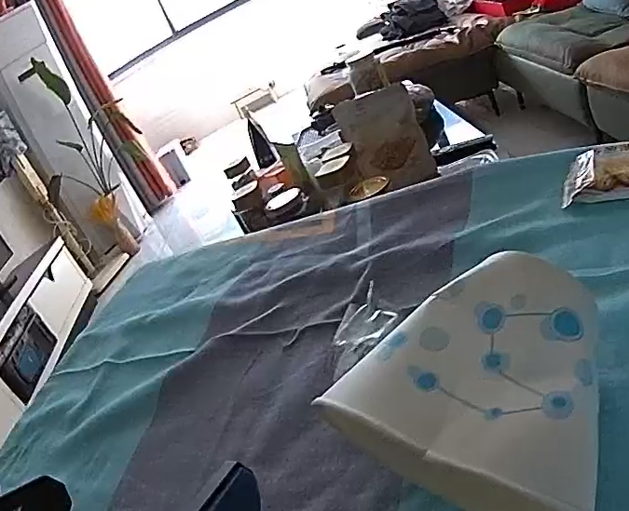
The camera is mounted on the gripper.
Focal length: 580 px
Seen from the camera, of the paper cup at (485,399) and the point at (109,209) the further one is the point at (109,209).
Taking depth into account, the paper cup at (485,399) and the point at (186,48) are 540 centimetres apart.
The 3D distance between the point at (266,104) and the point at (109,209) comes to 217 centimetres.
The actual distance between the point at (471,389) and the point at (81,243) is close to 352 centimetres.
Looking through the camera, the point at (259,11) is about 494 centimetres away.
The point at (471,389) lies at roughly 16 centimetres from the camera.
In this image, the depth of the point at (81,243) is roughly 334 centimetres.
Between the point at (186,48) and the point at (594,336), the lens is nearest to the point at (594,336).
